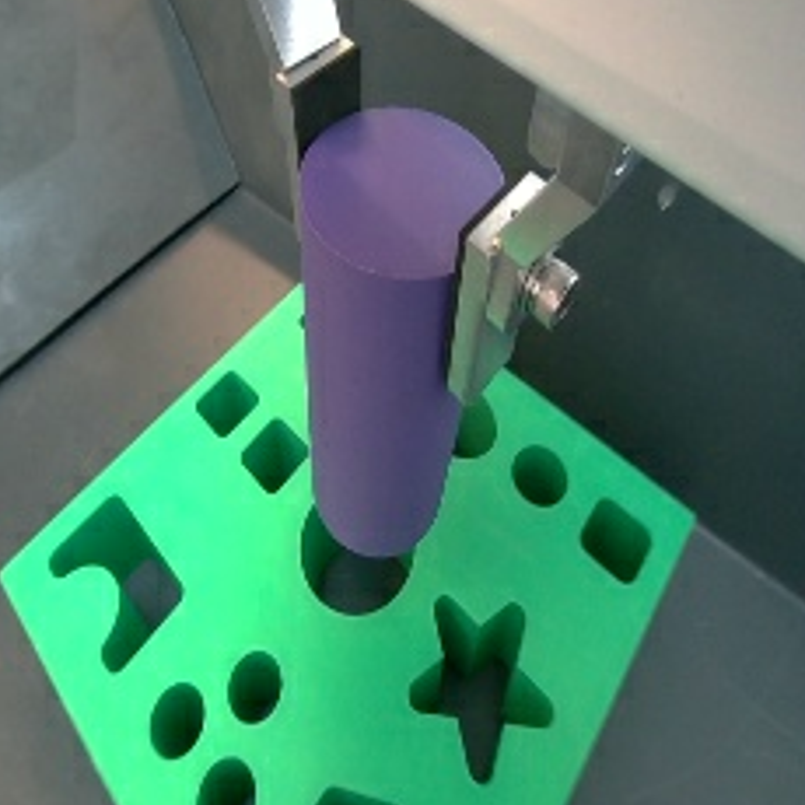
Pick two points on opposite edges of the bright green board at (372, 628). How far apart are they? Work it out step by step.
True size ≈ 24.5 cm
Edge pixels: (81, 495), (596, 731)
Size in pixels = √((596 - 81)² + (731 - 495)²) = 566 px
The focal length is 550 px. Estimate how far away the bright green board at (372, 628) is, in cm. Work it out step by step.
Distance from the camera = focal length · true size / size in pixels = 550 · 24.5 / 566 = 23.8 cm
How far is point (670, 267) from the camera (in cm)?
26.0
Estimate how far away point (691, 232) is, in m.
0.247
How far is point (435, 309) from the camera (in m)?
0.129
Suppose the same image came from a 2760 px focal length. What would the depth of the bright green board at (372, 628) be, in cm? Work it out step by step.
Distance from the camera = focal length · true size / size in pixels = 2760 · 24.5 / 566 = 119.5 cm
